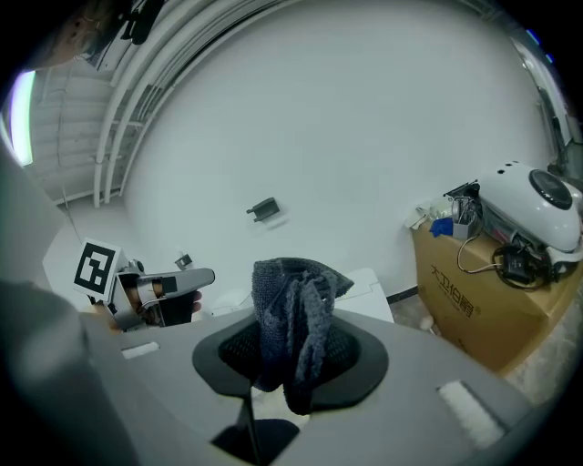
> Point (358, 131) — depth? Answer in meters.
0.604
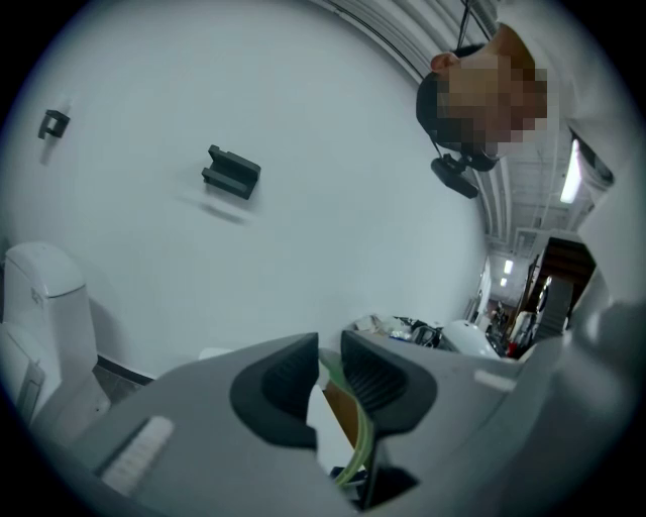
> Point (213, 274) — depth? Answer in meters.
0.479
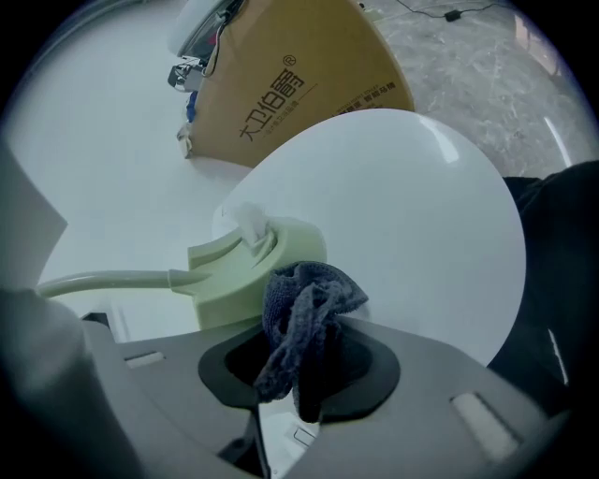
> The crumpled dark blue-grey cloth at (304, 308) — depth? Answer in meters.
0.076
